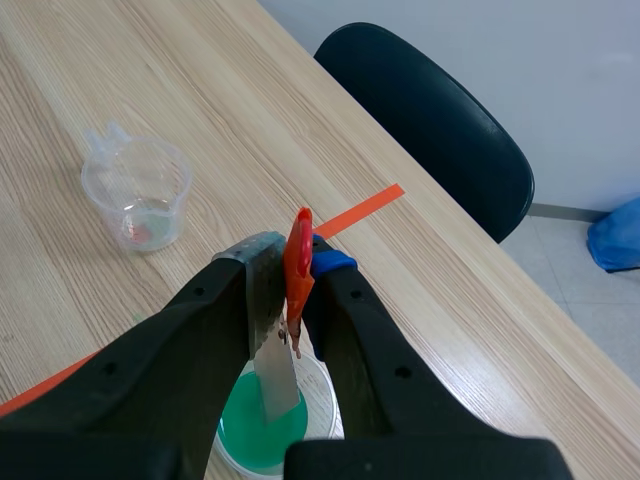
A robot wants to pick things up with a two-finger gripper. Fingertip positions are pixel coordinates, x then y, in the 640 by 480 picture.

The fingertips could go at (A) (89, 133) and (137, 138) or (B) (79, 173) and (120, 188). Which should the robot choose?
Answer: B

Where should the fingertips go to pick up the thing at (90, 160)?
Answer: [[160, 176], [197, 173]]

